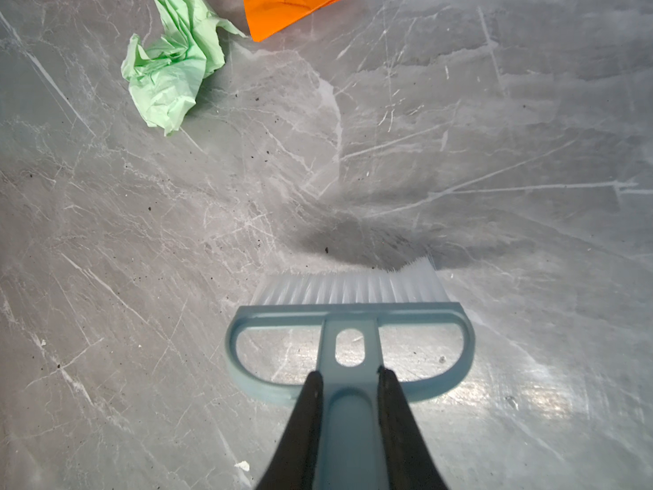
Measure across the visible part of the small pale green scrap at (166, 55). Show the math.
Actual span ≈ 8.7 cm
Edge pixels: (134, 102), (205, 2)
Span in the image = √((205 - 134)² + (102 - 2)²) = 123 px
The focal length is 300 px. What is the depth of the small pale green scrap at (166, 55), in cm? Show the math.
Depth = focal length × actual span / span in the image = 300 × 8.7 / 123 = 21.2 cm
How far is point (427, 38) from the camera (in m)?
0.178
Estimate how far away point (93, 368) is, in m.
0.278
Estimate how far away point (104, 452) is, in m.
0.274
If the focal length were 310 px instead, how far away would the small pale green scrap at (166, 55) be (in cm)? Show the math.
Depth = focal length × actual span / span in the image = 310 × 8.7 / 123 = 21.9 cm
